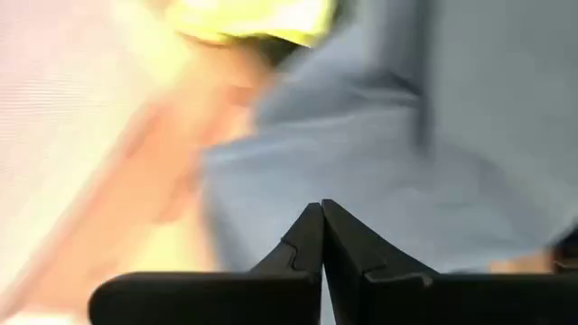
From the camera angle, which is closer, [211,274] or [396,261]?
[211,274]

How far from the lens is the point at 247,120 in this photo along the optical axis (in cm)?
36.1

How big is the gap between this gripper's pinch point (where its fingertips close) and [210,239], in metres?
0.20

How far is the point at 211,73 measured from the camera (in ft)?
1.32

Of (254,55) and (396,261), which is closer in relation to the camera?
(396,261)

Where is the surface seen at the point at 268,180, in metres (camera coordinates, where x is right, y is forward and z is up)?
(-0.025, 0.320, -0.016)

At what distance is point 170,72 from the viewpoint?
0.40 metres

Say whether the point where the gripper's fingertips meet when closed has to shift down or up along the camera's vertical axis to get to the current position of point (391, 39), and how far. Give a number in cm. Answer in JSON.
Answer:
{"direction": "up", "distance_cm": 15.3}

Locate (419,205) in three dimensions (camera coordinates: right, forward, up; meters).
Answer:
(0.134, 0.304, -0.042)

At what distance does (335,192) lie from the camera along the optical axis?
0.31 m

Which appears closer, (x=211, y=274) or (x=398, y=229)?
(x=211, y=274)

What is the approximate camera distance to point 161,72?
403mm

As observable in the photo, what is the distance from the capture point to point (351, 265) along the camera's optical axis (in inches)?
2.53

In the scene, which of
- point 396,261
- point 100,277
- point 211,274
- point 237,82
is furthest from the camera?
point 237,82

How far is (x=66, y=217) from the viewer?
0.28 m

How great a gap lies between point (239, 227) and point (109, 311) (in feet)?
0.87

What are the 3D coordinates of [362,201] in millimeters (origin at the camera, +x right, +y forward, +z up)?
(75, 307, -38)

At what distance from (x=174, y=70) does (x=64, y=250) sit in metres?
0.25

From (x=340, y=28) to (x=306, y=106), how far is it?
9.1cm

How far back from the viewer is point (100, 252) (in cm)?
27.8

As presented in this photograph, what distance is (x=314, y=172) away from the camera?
324mm

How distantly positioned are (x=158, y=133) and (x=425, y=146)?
311 millimetres

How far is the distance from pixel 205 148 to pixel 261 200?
0.311ft

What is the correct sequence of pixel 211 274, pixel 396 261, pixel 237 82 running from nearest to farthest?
pixel 211 274, pixel 396 261, pixel 237 82

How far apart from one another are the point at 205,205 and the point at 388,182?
0.20m

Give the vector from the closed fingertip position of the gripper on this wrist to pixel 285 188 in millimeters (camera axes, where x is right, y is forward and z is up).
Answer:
(-16, 206, -5)

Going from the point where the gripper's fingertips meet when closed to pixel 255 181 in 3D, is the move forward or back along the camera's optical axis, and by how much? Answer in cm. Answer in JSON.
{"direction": "forward", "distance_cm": 20.9}
